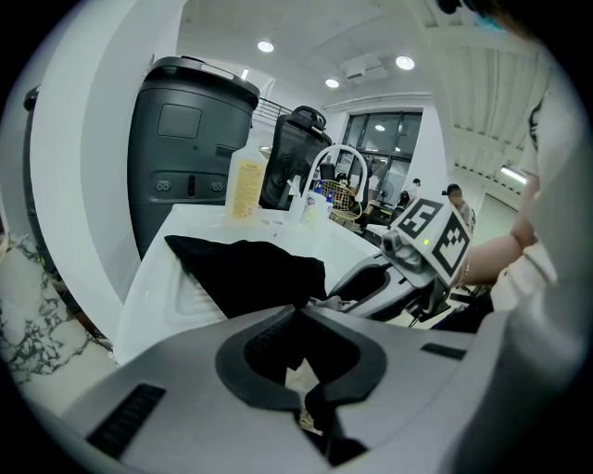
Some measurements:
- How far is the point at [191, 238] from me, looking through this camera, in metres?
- ~0.248 metres
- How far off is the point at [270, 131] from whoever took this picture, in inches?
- ~188.4 inches
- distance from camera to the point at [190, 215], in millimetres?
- ~378 millimetres
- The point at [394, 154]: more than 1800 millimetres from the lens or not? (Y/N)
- Y
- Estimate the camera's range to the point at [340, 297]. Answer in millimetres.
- ~198 millimetres
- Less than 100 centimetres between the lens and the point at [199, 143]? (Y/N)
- Y
